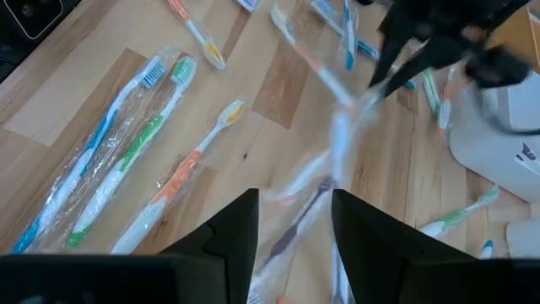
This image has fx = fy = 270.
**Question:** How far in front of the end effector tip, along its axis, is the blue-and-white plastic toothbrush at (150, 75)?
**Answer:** 0.159 m

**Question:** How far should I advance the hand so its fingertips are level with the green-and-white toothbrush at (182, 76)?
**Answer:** 0.168 m

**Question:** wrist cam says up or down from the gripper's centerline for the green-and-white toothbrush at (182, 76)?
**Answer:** up

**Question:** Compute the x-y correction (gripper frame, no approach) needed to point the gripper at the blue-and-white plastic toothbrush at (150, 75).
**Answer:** left: 0.119 m, up: 0.035 m

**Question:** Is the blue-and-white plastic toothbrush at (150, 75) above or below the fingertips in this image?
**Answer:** above

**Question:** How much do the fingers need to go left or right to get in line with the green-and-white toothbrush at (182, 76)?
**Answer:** left: 0.093 m

